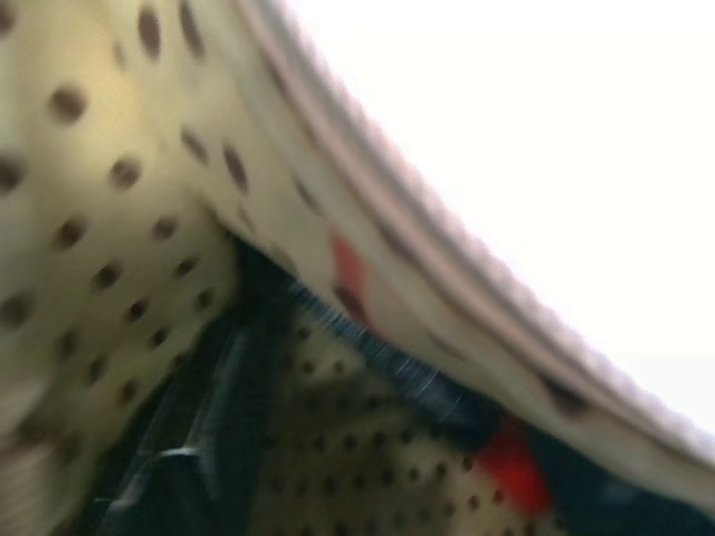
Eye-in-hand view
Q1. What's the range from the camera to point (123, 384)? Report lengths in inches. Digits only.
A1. 2.7

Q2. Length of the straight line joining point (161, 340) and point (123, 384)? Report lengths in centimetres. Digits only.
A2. 0.9

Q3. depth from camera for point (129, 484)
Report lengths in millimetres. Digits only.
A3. 55

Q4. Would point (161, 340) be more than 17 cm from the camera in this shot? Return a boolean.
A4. false

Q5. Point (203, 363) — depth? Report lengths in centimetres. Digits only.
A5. 7.0

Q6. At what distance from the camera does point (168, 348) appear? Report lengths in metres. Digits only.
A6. 0.074

